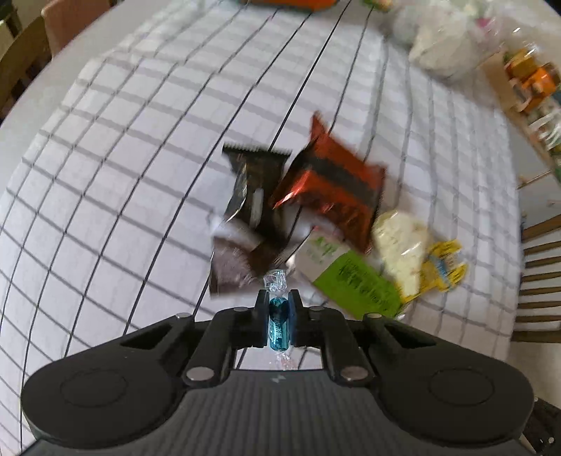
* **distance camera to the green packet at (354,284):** 0.202 metres
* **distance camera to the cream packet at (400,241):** 0.186 metres
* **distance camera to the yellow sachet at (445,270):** 0.235 metres
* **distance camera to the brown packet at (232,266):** 0.178 metres
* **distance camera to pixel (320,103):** 0.266 metres
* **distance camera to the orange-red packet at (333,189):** 0.187 metres
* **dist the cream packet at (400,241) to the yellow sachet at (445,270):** 0.102 metres
